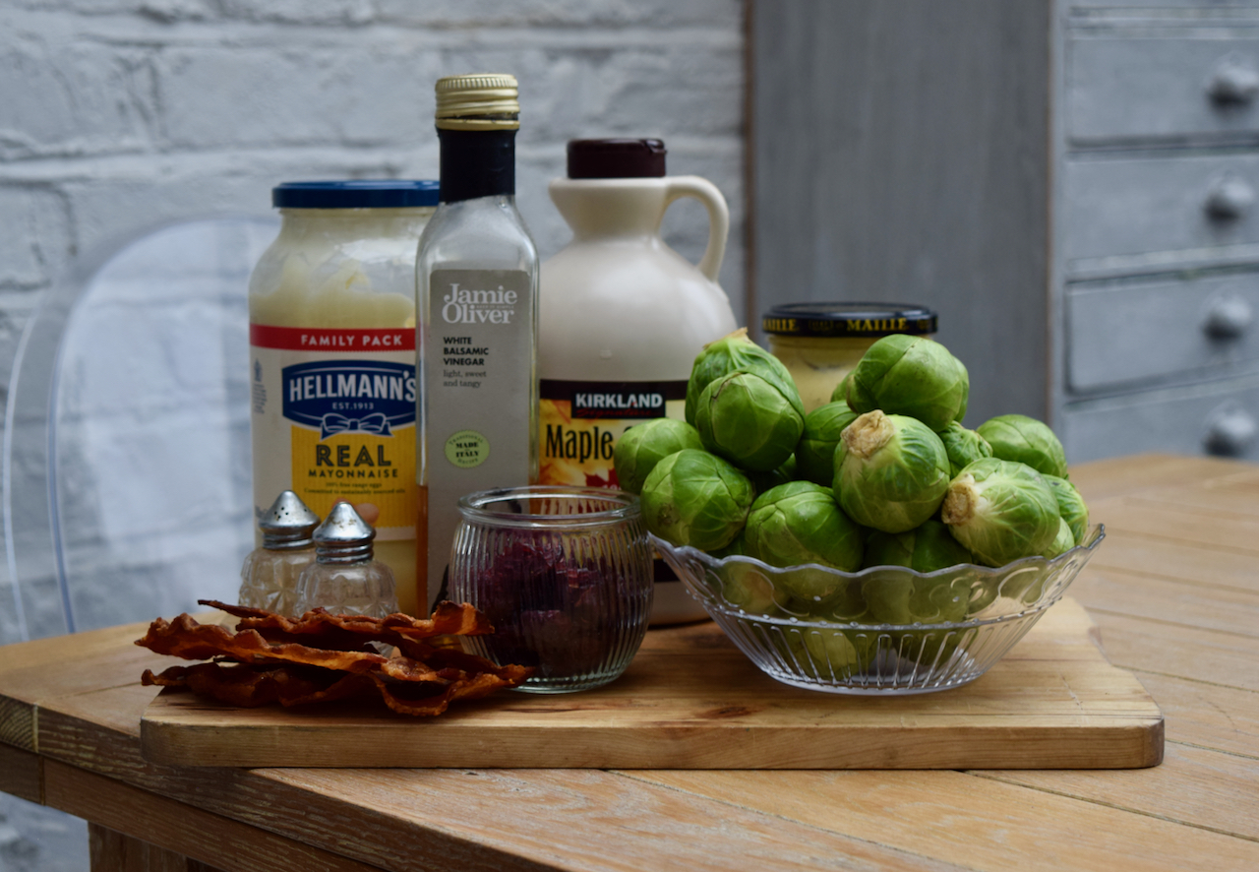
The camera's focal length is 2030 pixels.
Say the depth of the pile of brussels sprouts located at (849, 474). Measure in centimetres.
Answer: 84.2 cm
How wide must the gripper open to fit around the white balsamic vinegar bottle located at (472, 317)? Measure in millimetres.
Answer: 54 mm
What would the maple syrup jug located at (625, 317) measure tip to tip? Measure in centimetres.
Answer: 23.7 cm
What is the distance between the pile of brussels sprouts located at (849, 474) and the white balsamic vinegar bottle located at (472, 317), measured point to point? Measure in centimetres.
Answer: 19.9 cm
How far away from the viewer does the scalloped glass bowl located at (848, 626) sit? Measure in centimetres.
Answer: 85.7 cm
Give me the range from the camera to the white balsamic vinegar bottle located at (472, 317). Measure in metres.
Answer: 0.932 m
